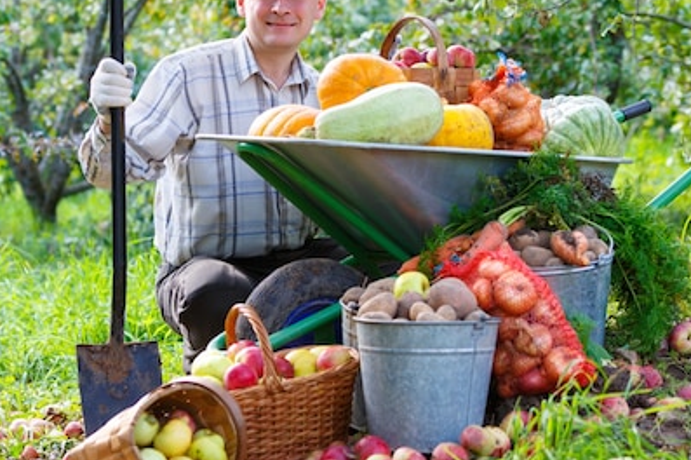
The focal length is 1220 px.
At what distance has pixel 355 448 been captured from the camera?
293 cm

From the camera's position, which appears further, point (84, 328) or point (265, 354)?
point (84, 328)

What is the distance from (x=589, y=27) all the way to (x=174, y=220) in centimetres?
338

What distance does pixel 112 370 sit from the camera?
11.1 feet

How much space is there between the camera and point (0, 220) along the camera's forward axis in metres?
10.1

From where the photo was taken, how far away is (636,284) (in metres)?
3.54

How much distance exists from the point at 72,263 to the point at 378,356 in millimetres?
3671

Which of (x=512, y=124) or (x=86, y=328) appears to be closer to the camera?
(x=512, y=124)

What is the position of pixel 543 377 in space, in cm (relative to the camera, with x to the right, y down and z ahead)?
(48, 36, 299)

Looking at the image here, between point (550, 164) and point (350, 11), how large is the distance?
4580 millimetres

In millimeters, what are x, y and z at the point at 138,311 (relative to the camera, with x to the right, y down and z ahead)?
(-889, 347, 5230)

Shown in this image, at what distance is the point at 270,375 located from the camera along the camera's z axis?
2.89 meters

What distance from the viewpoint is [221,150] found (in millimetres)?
3994

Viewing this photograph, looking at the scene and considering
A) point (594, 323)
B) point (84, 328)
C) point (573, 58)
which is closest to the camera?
point (594, 323)

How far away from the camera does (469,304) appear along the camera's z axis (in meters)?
2.91

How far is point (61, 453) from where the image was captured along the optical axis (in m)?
3.51

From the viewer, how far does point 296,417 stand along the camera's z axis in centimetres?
295

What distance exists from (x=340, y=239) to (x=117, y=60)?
85 cm

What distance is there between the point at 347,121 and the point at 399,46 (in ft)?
10.5

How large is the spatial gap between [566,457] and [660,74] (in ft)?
14.3

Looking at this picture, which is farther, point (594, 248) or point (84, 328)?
point (84, 328)

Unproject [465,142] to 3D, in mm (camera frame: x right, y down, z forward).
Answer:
(320, -235, 3259)

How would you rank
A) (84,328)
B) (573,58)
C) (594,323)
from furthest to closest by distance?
(573,58) → (84,328) → (594,323)
